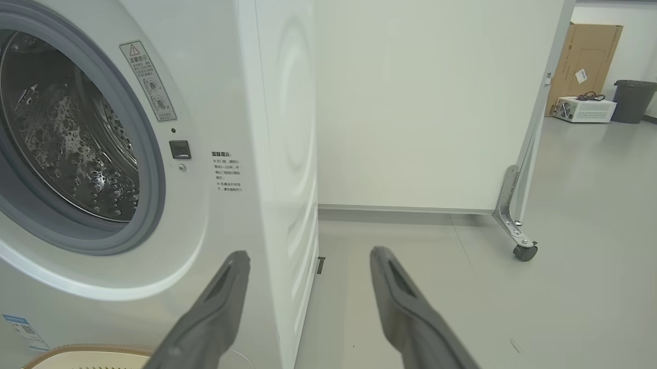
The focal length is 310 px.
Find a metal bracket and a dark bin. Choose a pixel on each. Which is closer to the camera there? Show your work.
Metal bracket: at (502, 217), depth ≈ 98.0 cm
Dark bin: at (635, 91), depth ≈ 219.1 cm
Compare the depths: 98.0 < 219.1
Closer to the camera: metal bracket
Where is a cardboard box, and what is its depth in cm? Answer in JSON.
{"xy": [591, 40], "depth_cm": 218.3}
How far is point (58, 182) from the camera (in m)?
0.527
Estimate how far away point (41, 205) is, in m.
0.481
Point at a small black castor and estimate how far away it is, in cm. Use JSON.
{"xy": [525, 252], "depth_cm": 87.3}
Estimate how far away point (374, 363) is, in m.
0.620
